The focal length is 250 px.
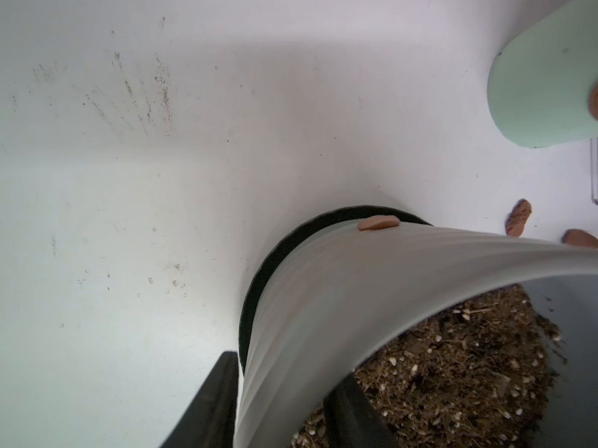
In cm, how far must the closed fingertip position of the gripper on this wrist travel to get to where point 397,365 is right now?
9.0

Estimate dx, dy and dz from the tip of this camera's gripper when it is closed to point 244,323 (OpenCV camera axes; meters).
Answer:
(-0.046, 0.040, 0.142)

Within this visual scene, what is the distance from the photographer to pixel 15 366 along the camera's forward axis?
21.3 cm

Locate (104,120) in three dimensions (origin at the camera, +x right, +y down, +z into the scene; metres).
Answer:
(-0.169, -0.084, 0.206)

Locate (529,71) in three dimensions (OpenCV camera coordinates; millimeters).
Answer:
(185, -116, 214)

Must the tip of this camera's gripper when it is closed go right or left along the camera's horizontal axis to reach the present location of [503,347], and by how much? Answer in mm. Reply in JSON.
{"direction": "right", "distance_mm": 129}

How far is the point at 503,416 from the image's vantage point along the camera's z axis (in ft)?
0.54

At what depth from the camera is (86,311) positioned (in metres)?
0.22

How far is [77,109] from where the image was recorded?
20.2cm

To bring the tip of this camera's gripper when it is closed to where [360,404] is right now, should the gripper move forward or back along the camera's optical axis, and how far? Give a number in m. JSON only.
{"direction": "back", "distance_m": 0.025}

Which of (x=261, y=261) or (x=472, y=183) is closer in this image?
(x=261, y=261)

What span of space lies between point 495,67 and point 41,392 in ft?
1.67

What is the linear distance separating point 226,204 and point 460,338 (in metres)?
0.19

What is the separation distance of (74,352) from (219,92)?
260 millimetres

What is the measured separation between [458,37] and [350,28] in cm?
10.3

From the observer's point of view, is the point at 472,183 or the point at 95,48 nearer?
the point at 95,48

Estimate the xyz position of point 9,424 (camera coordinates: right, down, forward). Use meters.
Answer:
(-0.270, 0.175, 0.218)

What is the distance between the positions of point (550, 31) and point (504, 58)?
3.7 cm

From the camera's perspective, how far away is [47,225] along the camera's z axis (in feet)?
0.68

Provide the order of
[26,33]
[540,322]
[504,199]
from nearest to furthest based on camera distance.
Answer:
[540,322] → [26,33] → [504,199]

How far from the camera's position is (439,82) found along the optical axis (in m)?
0.24

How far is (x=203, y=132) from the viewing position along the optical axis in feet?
0.71

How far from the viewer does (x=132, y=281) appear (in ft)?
0.72

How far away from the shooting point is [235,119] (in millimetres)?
221

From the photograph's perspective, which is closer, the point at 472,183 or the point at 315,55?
the point at 315,55

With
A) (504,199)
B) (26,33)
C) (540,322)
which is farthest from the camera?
(504,199)

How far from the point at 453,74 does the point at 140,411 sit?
1.386 ft
